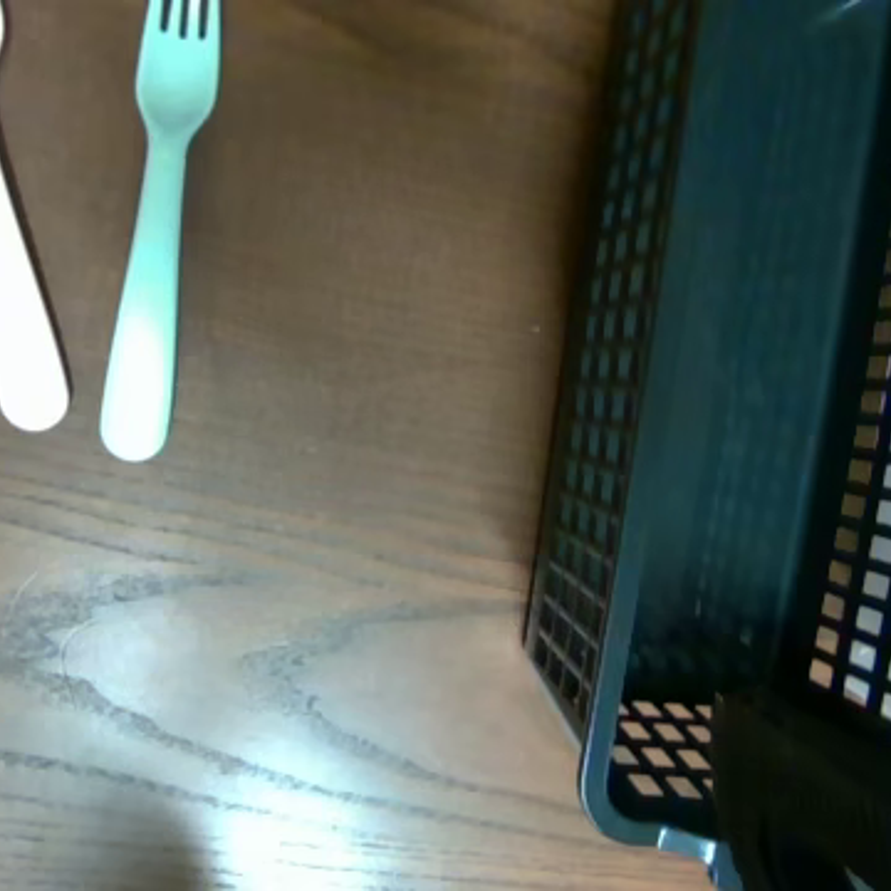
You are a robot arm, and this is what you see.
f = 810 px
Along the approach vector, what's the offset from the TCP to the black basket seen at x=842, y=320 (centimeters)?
about 21.2 centimeters

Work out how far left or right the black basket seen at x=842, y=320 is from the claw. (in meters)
right by 0.188 meters

